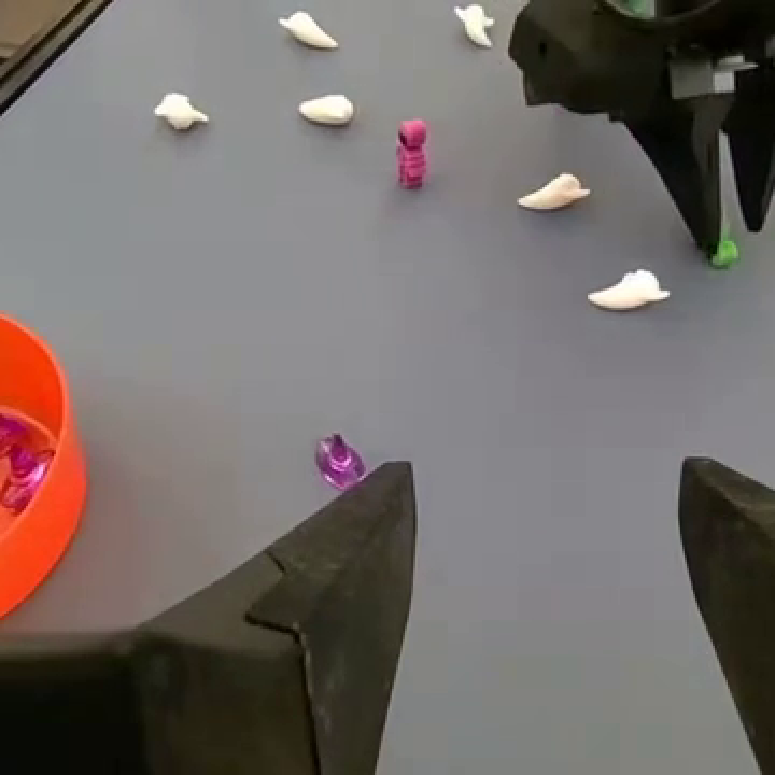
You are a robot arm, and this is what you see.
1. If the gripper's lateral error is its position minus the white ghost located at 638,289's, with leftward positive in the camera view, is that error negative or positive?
Positive
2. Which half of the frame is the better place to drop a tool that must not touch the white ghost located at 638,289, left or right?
Left
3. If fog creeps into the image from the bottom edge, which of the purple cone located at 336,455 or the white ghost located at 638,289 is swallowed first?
The purple cone
